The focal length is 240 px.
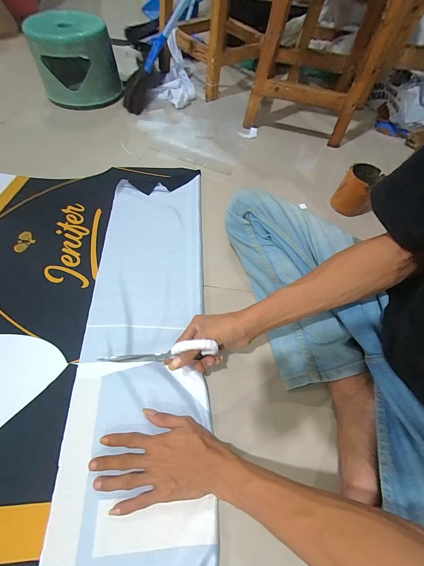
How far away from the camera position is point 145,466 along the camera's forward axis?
12.81 inches

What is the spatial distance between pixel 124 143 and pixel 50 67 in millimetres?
386

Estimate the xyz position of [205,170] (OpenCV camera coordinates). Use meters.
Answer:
(-0.018, -0.325, 0.682)

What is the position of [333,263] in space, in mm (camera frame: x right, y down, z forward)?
(177, -29, 349)

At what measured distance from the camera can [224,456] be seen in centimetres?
30.6

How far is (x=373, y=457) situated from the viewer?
1.038ft

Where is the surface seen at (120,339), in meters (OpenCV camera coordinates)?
(-0.163, 0.100, 0.424)

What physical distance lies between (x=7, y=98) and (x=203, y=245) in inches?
35.51

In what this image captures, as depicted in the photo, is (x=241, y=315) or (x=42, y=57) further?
(x=42, y=57)

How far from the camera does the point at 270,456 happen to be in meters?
0.355

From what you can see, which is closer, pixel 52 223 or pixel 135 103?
pixel 52 223

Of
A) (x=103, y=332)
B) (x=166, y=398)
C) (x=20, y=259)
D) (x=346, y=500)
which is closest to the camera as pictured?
(x=346, y=500)

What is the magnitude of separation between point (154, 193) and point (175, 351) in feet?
1.436

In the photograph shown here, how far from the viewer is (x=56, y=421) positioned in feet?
1.211

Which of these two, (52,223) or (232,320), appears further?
(52,223)

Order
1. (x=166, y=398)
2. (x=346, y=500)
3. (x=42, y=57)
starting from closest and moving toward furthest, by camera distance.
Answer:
(x=346, y=500) < (x=166, y=398) < (x=42, y=57)

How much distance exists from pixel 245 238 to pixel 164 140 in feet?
1.660

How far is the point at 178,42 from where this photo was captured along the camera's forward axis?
86.8cm

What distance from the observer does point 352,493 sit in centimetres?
29.5

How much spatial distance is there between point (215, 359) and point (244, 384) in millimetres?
87

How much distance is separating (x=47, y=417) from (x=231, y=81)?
1264 mm

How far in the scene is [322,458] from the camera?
0.362 meters

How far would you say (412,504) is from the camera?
0.276 m
